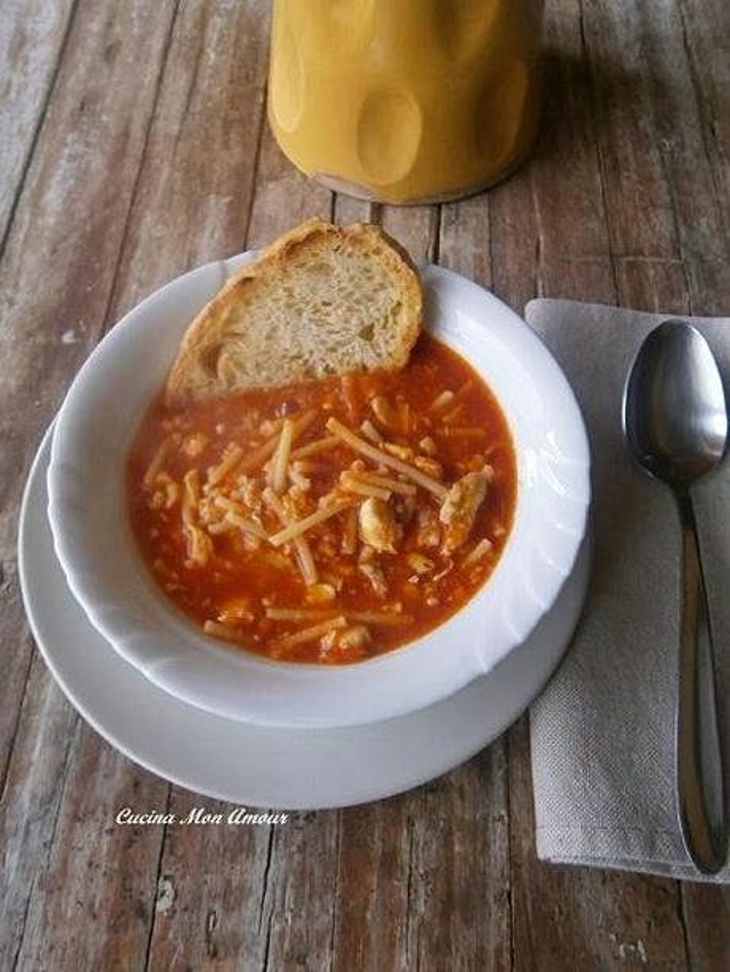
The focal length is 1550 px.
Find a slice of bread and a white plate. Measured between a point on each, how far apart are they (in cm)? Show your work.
Slice of bread: pixel (303, 314), depth ≈ 69.9 cm
White plate: pixel (267, 749), depth ≈ 62.7 cm
Gap across the image ≈ 18.4 cm
Depth gap = 69.9 - 62.7 = 7.2 cm
Distance = √(gap across the image² + depth gap²) = √(18.4² + 7.2²) = 19.8 cm
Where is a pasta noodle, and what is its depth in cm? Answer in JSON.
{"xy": [386, 459], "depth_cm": 66.2}
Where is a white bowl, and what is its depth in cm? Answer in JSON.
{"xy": [286, 682], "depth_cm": 60.6}
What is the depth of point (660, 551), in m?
0.679
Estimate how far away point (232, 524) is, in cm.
64.6
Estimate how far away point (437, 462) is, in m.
0.667
